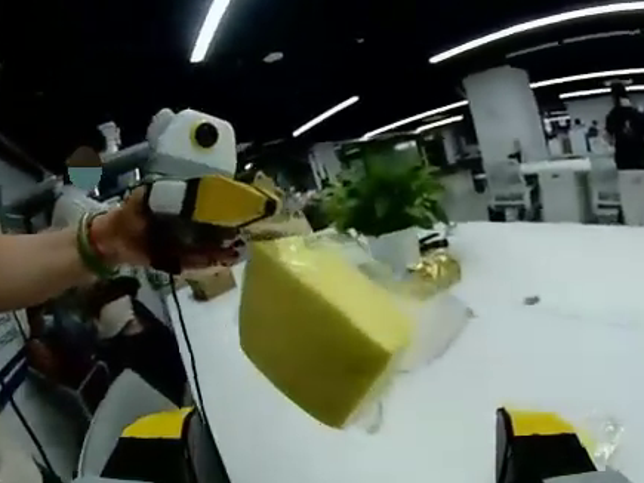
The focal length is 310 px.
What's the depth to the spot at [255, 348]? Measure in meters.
0.15
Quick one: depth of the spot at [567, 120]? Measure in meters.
3.84
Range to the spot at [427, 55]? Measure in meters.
3.89
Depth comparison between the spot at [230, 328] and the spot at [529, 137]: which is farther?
spot at [529, 137]
